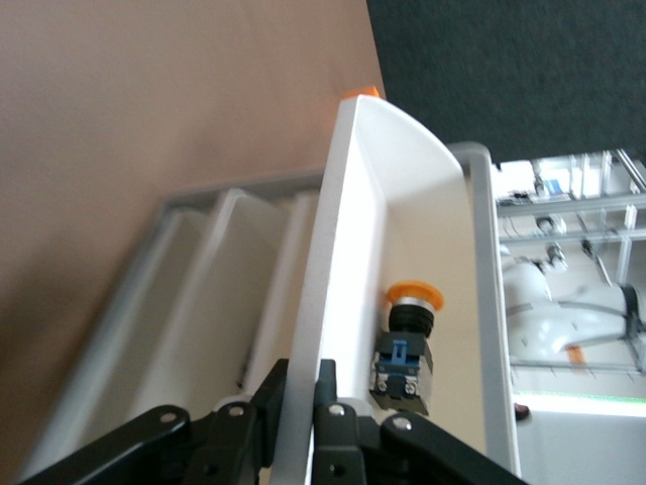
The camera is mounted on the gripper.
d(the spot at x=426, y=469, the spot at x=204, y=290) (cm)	22.3
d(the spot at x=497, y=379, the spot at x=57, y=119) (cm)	33.2
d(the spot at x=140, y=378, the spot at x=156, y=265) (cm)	9.5
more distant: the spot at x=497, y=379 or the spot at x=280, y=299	spot at x=280, y=299
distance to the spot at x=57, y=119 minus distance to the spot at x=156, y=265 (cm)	-4.6
